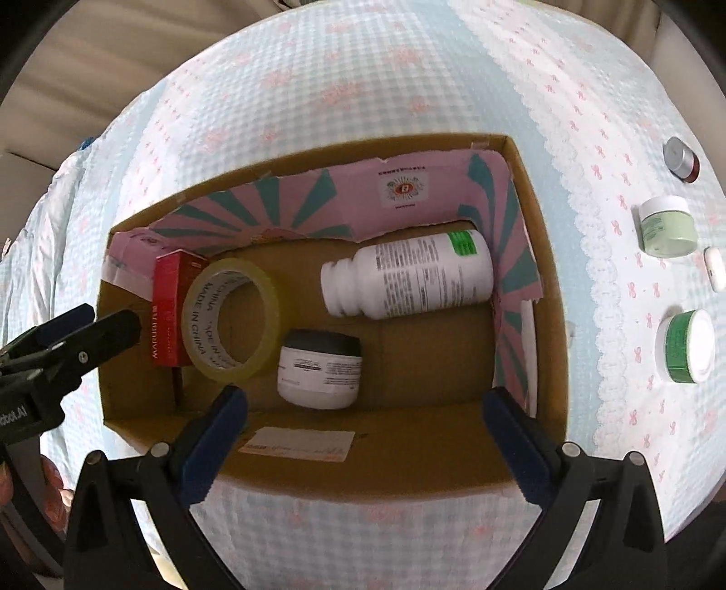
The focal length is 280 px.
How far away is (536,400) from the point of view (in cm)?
10.3

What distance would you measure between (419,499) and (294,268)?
0.598 ft

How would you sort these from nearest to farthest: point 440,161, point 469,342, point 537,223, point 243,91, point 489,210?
point 537,223 < point 440,161 < point 489,210 < point 469,342 < point 243,91

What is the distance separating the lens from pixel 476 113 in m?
0.202

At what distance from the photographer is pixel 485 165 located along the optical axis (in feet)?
0.405

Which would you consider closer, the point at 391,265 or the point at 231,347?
the point at 391,265

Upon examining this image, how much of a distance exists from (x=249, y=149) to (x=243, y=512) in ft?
1.231

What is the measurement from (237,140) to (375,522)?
0.405 meters

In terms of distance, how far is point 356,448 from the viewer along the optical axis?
0.453 ft

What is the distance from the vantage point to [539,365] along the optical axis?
104 millimetres

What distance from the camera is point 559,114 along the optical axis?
182 millimetres

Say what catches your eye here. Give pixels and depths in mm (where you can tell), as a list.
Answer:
- checked bedspread (363, 82): 230 mm
- silver-capped red jar (680, 158)
- cardboard box (535, 282): 105 mm

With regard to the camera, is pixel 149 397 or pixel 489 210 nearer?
pixel 489 210

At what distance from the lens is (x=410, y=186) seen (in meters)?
0.148

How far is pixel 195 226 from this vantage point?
0.176 m

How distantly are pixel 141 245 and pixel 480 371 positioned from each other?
30.0 centimetres

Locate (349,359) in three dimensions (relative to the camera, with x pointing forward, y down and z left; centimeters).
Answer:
(16.7, 3.1, 0.8)

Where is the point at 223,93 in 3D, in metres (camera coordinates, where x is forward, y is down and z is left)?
(0.276, -0.315, 0.207)
